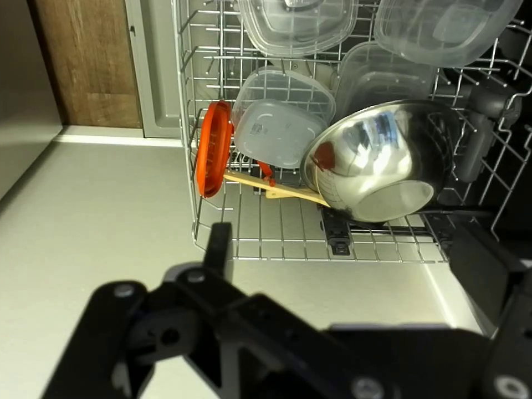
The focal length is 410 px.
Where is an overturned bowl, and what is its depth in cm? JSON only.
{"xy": [380, 158], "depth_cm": 64.0}
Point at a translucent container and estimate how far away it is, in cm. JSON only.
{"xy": [280, 141], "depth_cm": 67.5}
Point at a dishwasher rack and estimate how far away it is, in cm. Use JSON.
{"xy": [182, 89], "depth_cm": 55.6}
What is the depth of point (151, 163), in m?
1.164
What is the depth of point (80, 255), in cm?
86.2
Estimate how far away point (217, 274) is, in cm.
12.0
